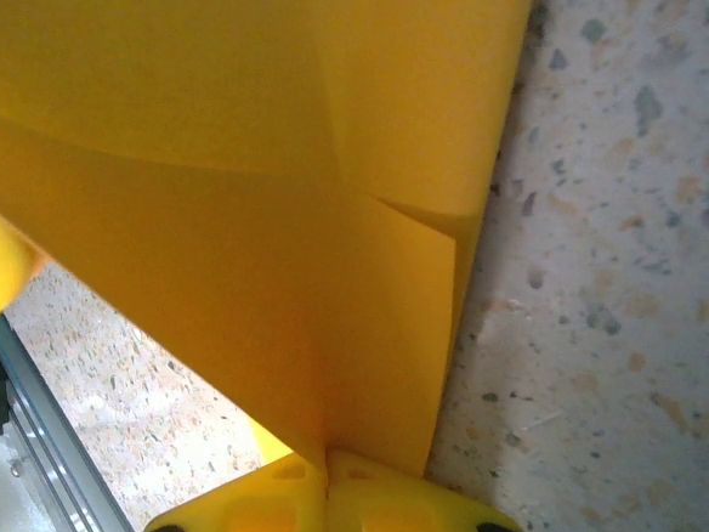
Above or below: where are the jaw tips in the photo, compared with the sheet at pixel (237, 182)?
below
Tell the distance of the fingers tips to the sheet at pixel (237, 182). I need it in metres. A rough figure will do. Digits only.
0.06
